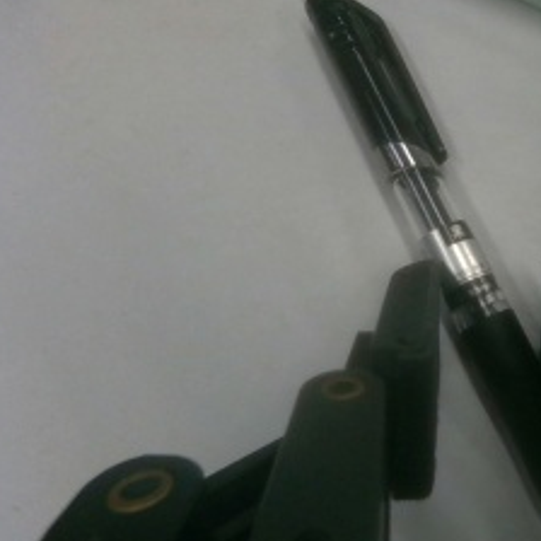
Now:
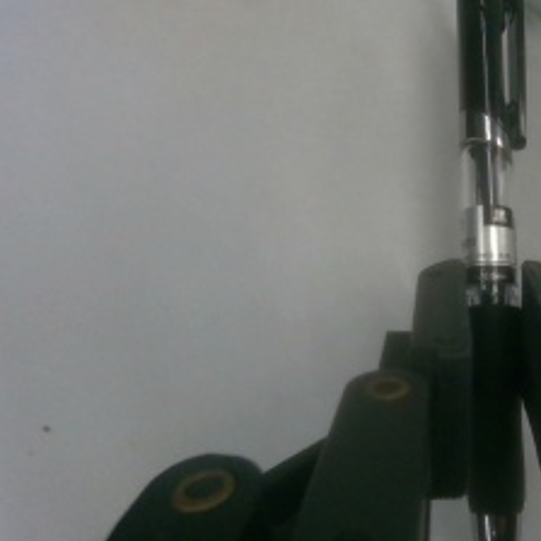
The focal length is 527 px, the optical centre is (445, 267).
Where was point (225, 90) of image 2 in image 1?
[92, 108]
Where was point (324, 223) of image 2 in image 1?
[215, 239]
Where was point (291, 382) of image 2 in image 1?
[196, 424]
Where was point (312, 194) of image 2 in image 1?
[199, 208]
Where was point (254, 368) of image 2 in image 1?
[154, 413]
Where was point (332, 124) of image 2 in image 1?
[212, 126]
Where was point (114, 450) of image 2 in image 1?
[8, 529]
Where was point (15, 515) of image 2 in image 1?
out of view
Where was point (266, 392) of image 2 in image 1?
[170, 439]
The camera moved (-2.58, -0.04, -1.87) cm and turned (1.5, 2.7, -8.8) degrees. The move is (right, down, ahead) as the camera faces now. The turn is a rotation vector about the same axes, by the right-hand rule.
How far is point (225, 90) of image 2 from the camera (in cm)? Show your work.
Match in image 1: (92, 108)
Lens distortion: small
Without the rotation = (92, 108) rotated by (-1.5, -2.7, 8.8) degrees = (87, 63)
Parallax in x = 87 − 225 = -138 px
Pixels from centre = 87 − 445 = -358 px
Depth = (focal length × move right − pixels from centre × move ahead) ÷ parallax = (527 × (-2.58) − (-358) × (-1.87)) ÷ (-138) = (-1359.66 − 669.46) ÷ (-138) = -2029.12 ÷ (-138) = 14.7 cm
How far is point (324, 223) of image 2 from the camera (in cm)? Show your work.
Match in image 1: (215, 239)
Lens distortion: small
Without the rotation = (215, 239) rotated by (-1.5, -2.7, 8.8) degrees = (192, 215)
Parallax in x = 192 − 324 = -132 px
Pixels from centre = 192 − 445 = -253 px
Depth = (focal length × move right − pixels from centre × move ahead) ÷ parallax = (527 × (-2.58) − (-253) × (-1.87)) ÷ (-132) = (-1359.66 − 473.11) ÷ (-132) = -1832.77 ÷ (-132) = 13.9 cm
